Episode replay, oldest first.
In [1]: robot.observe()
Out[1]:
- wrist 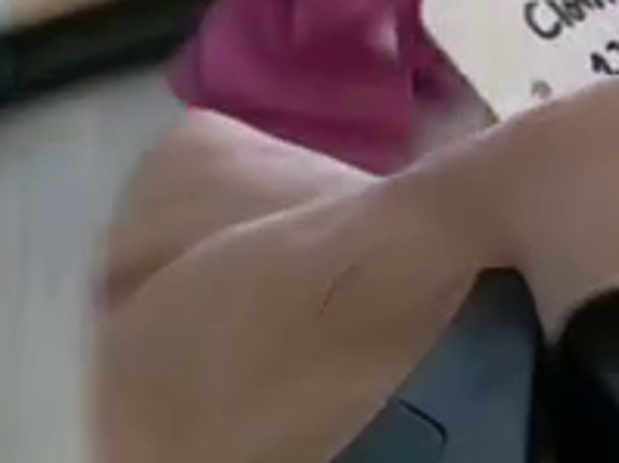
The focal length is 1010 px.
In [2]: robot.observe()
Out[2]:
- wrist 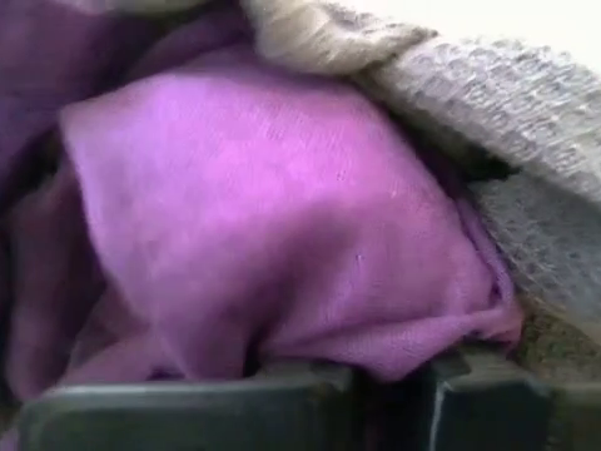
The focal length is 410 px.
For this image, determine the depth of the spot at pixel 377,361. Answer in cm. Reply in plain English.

6 cm.

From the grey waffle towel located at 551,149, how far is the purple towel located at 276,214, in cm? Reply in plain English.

~5 cm

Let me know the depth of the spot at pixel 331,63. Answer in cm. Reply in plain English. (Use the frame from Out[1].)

Around 54 cm.

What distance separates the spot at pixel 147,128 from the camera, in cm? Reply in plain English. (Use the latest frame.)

The camera is 8 cm from the spot at pixel 147,128.

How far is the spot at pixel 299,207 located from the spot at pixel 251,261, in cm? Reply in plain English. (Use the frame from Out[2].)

About 1 cm, straight-line.

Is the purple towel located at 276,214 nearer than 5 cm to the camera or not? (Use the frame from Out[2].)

no

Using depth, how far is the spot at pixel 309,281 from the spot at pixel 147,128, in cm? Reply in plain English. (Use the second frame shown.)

About 4 cm, straight-line.

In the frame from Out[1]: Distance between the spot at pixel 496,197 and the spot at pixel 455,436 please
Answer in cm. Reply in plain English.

Estimated: 5 cm.

